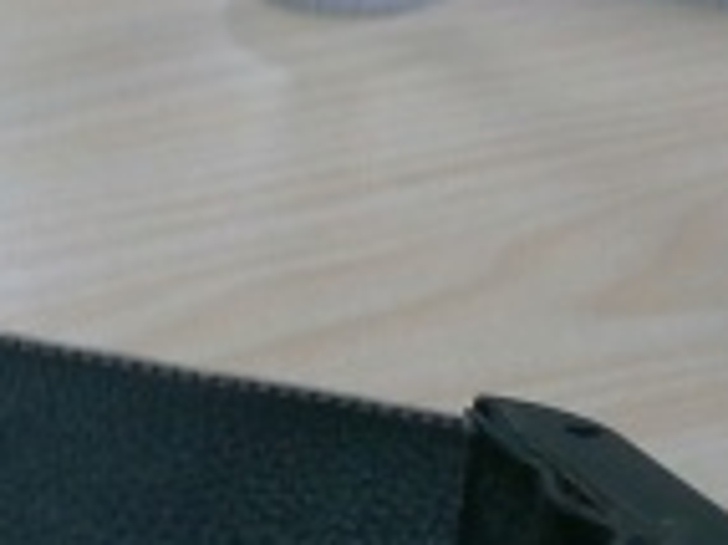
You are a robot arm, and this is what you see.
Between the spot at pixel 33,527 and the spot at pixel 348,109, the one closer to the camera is the spot at pixel 33,527.
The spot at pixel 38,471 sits 153 mm from the camera.
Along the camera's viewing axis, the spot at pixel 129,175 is 232 mm out.
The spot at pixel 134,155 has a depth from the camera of 239 mm.
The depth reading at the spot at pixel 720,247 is 240 mm.
